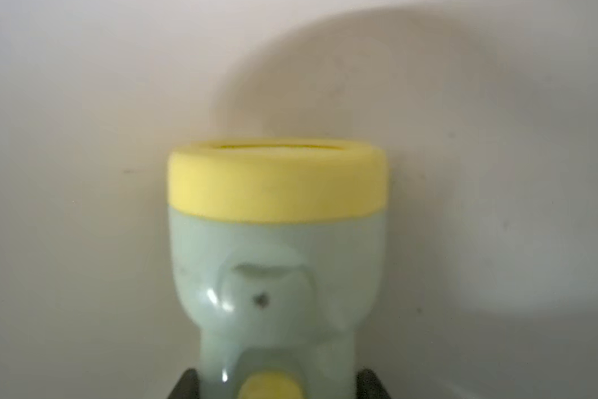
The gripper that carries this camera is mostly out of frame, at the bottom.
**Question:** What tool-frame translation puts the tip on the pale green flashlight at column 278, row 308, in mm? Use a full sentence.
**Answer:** To bring the fingertips to the pale green flashlight at column 278, row 308, the gripper must move 0 mm to the left, 41 mm up and 16 mm back.

